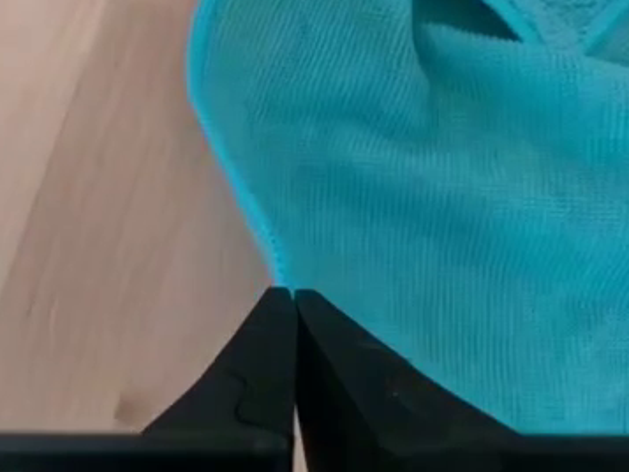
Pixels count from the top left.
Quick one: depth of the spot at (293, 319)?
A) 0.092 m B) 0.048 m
A)
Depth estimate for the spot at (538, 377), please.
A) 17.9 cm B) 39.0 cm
A)
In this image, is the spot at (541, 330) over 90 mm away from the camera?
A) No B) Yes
B)
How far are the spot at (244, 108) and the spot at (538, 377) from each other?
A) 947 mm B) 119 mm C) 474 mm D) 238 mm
B)
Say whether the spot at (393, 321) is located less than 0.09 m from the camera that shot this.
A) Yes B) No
B)
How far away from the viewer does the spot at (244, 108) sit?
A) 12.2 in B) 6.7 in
B)
